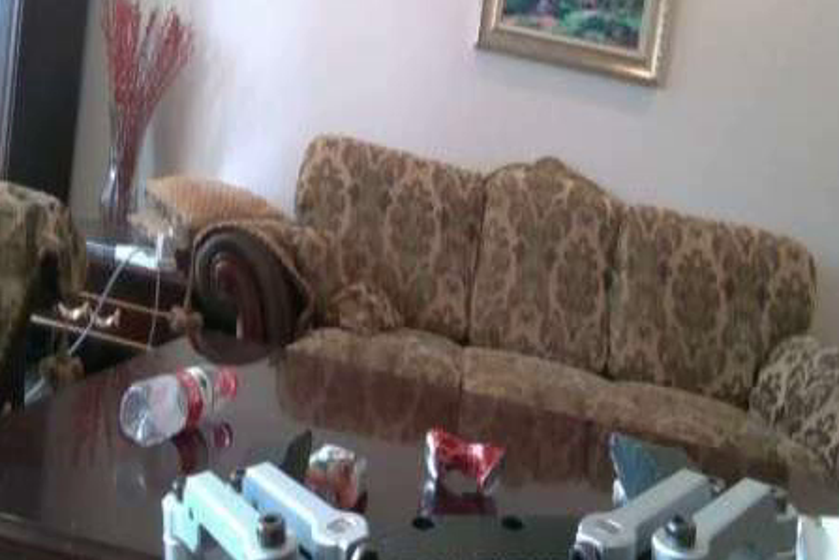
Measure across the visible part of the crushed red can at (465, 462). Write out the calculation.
Physical size ≈ 10.5 cm
Edge pixels: (424, 452), (499, 470)
Apparent size = √((499 − 424)² + (470 − 452)²) = 77 px
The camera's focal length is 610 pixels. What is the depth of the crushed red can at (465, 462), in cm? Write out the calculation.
Distance = focal length × physical size ÷ apparent size = 610 × 10.5 ÷ 77 = 83.2 cm
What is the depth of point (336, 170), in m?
2.41
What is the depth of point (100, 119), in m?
2.78
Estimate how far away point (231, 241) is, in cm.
181.9
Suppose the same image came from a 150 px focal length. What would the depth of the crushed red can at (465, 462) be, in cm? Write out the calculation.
Distance = focal length × physical size ÷ apparent size = 150 × 10.5 ÷ 77 = 20.5 cm
